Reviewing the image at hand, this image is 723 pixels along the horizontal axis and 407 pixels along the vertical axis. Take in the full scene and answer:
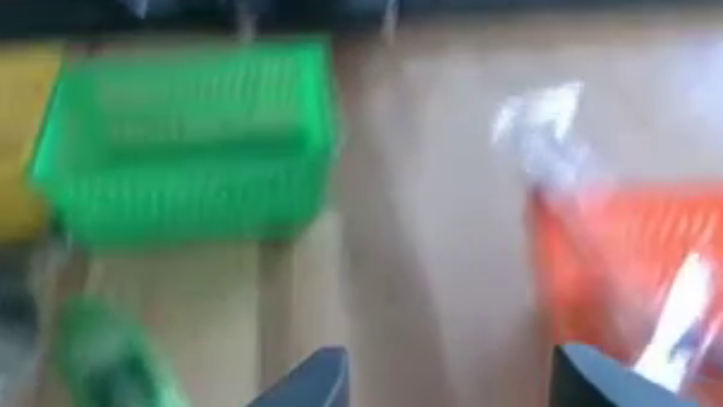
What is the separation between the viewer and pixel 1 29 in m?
0.581

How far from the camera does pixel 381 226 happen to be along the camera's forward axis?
42.5cm

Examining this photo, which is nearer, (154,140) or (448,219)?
(448,219)

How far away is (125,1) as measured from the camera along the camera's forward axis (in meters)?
0.573

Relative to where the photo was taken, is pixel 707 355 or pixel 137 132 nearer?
pixel 707 355

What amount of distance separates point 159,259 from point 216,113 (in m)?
0.109

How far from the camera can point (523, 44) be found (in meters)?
0.573

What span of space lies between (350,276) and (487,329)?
75 mm

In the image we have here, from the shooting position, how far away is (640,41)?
57.1cm

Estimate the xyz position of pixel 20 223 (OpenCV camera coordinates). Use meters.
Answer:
(-0.178, 0.011, 0.410)

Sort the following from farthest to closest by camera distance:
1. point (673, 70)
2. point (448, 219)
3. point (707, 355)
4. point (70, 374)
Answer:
point (673, 70), point (448, 219), point (70, 374), point (707, 355)

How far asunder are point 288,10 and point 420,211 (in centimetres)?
23.0

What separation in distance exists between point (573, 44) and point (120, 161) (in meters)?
0.330

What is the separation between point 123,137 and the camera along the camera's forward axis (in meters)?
0.474

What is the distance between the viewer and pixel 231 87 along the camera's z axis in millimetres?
470

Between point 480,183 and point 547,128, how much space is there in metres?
0.101

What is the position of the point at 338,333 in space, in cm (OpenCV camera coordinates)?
(-1.0, 6.2, 36.8)

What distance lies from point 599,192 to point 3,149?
0.354 meters

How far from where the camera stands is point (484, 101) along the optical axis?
0.516 m

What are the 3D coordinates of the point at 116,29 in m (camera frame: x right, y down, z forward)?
(-0.183, -0.129, 0.589)

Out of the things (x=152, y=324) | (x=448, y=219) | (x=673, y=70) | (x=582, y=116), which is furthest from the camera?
(x=673, y=70)

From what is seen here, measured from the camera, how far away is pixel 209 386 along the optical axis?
1.132ft

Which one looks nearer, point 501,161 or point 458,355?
point 458,355
